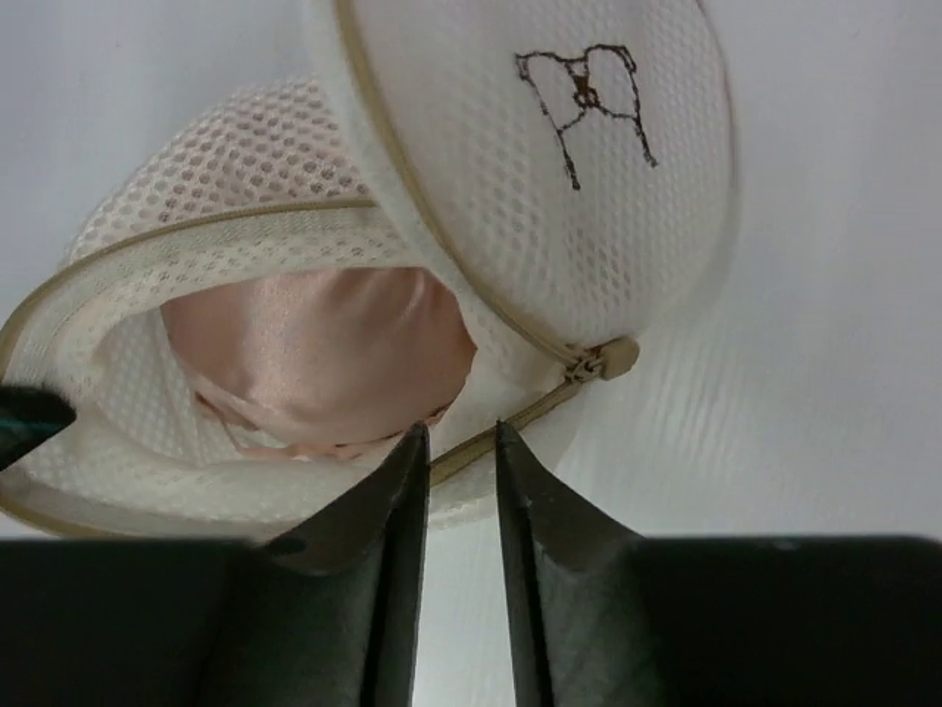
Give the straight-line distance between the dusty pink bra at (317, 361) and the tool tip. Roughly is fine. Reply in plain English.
Around 52 millimeters to the dusty pink bra at (317, 361).
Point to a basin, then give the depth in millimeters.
I can't spot any basin.
